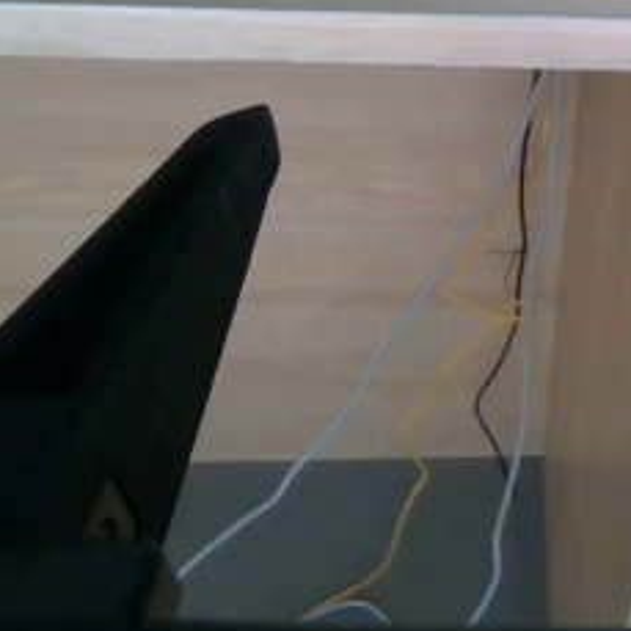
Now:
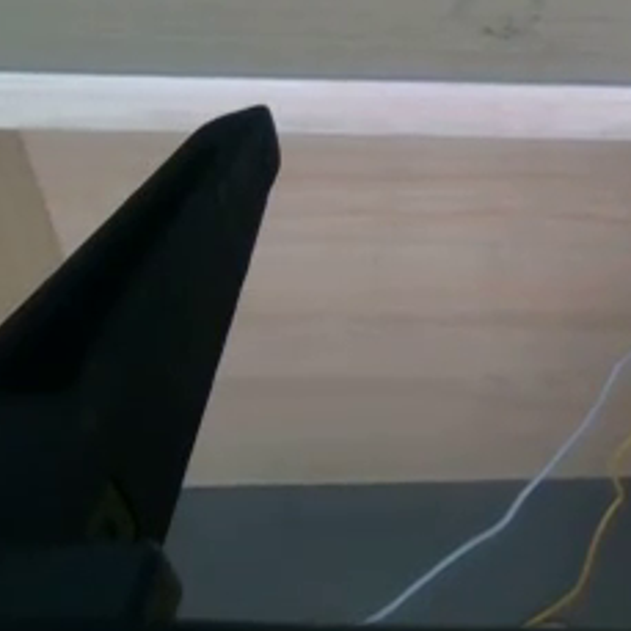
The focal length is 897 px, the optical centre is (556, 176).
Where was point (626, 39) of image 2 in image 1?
out of view
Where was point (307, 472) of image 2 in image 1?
hidden
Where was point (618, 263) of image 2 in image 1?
[393, 237]
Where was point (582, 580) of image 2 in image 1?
[383, 556]
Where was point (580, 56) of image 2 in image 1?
out of view
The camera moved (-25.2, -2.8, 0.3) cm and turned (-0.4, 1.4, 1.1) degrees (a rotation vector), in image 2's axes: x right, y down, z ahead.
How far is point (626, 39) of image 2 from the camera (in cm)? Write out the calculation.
In image 1: out of view, so can't triangulate
Depth by eye: about 28.0 cm
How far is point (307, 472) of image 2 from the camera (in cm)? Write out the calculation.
In image 1: hidden, so can't triangulate
Depth by eye: about 111.9 cm
